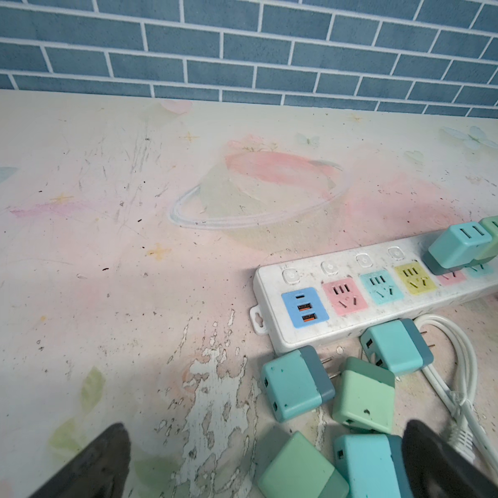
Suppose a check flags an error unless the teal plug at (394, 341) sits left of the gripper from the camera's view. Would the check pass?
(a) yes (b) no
(b)
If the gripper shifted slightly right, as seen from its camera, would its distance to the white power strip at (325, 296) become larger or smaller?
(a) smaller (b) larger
(a)
